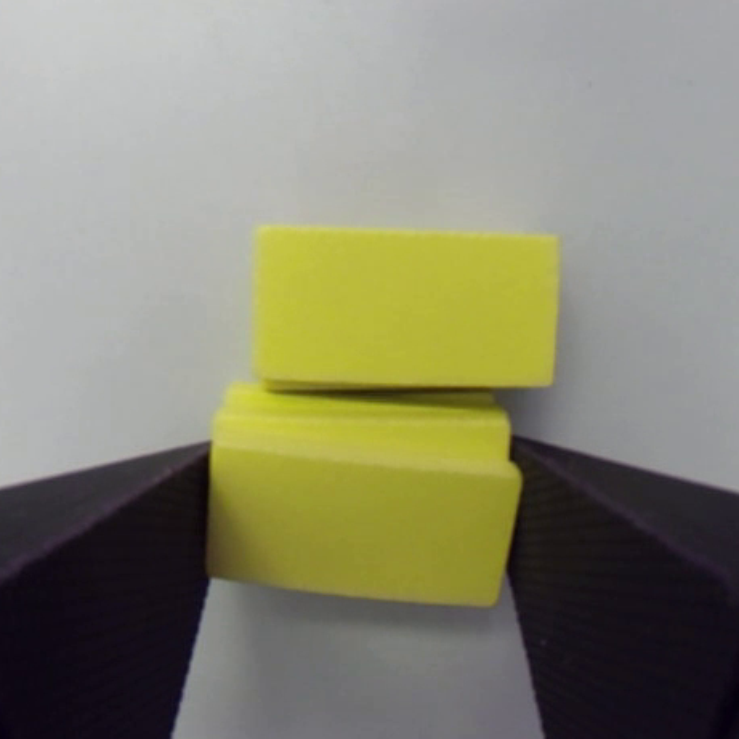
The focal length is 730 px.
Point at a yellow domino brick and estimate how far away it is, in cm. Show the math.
Location: (390, 306)
Endpoints: (253, 304), (554, 314)
Apparent size = √((554 - 253)² + (314 - 304)²) = 301 px
True size ≈ 4.4 cm
Distance = focal length × true size / apparent size = 730 × 4.4 / 301 = 10.7 cm
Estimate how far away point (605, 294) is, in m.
0.11
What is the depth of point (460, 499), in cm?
11.8
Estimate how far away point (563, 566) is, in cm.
9.2
